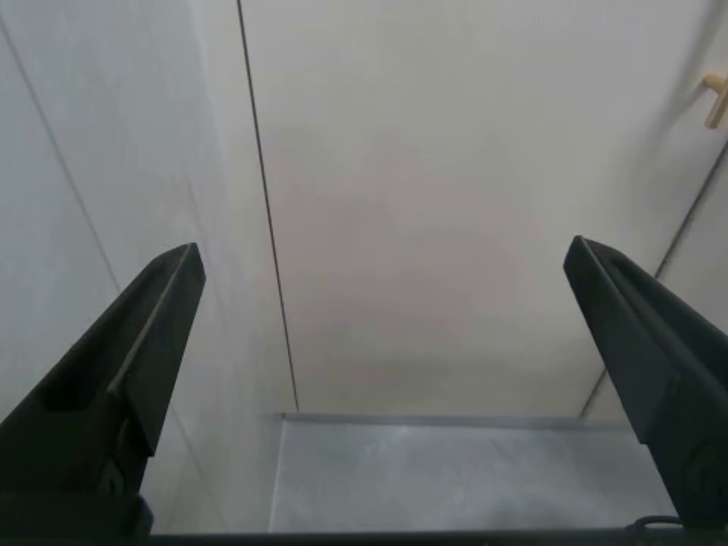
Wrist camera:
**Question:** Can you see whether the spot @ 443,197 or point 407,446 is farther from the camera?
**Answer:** point 407,446

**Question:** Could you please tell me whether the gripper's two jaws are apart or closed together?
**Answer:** Apart

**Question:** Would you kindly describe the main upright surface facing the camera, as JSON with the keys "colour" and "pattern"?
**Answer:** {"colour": "off-white", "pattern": "plain"}

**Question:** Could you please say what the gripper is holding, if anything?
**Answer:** The gripper doesn't appear to be holding anything.

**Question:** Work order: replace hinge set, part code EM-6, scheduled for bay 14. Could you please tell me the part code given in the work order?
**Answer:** The part code in the work order is EM-6.

